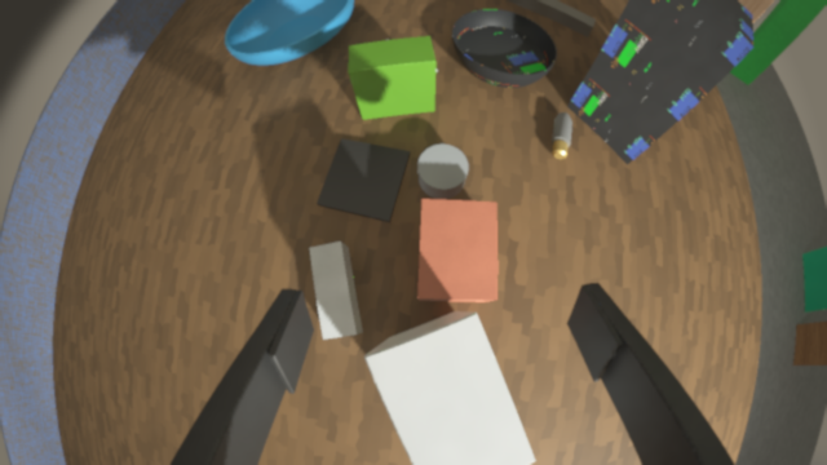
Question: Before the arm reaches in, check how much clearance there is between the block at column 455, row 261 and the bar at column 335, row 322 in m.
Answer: 0.043 metres.

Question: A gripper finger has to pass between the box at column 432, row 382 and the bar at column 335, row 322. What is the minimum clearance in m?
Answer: 0.019 metres.

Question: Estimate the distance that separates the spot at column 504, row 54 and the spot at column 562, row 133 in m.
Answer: 0.106 metres.

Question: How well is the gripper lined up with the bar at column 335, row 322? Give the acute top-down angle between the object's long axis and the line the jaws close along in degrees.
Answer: 79°.

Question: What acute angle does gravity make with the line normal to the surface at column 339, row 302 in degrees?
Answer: 0°.

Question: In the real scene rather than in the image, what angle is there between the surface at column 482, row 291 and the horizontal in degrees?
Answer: 0°.

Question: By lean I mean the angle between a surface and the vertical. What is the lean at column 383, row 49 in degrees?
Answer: 90°.

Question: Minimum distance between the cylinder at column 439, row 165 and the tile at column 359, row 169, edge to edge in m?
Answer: 0.011 metres.

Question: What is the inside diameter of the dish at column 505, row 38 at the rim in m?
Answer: 0.100 metres.

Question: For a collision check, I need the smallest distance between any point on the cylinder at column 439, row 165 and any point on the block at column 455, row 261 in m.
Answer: 0.015 metres.

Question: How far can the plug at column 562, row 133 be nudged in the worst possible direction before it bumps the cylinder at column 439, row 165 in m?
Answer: 0.077 metres.

